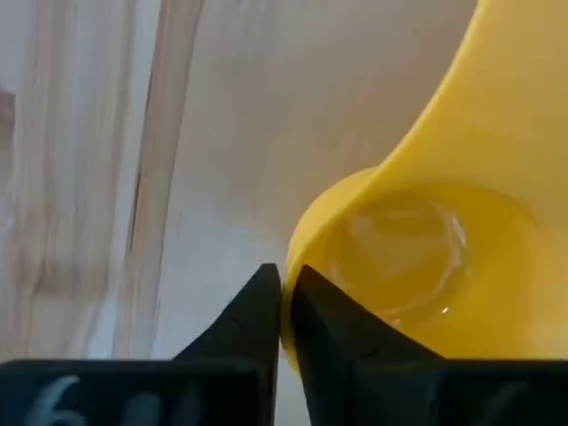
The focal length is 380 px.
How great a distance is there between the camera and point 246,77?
0.12m

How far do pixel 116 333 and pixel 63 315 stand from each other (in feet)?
0.07

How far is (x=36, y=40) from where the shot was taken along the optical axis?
0.12 meters

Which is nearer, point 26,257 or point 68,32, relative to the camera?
point 68,32

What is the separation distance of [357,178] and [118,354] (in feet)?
0.39

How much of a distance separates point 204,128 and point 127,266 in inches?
2.38

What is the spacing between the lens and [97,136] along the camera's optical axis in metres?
0.13

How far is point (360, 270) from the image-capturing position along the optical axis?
0.14 meters

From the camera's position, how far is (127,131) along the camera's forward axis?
12.6cm

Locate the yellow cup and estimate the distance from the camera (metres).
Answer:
(439, 253), 0.135 metres

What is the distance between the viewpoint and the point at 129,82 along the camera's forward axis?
121 mm

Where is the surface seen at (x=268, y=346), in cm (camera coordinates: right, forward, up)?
(-0.3, 6.2, -2.2)

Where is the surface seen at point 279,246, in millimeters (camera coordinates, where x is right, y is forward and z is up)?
(-2, 138, -12)

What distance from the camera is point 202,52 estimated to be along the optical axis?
0.12m

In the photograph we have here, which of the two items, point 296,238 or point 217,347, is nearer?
point 217,347

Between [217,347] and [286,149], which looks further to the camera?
[286,149]

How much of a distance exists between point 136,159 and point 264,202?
0.153ft

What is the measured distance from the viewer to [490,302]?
132mm
